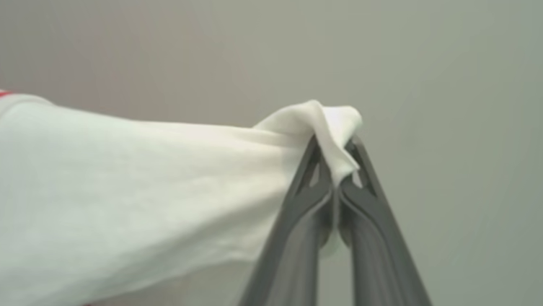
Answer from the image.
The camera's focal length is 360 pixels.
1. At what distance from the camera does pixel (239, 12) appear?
Approximately 24.6cm.
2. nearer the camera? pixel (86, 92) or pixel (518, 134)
Pixel (518, 134).
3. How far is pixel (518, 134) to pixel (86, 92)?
Approximately 32.9cm.
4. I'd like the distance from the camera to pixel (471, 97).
Approximately 23.4cm.
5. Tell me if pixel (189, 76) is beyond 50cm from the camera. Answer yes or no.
No.
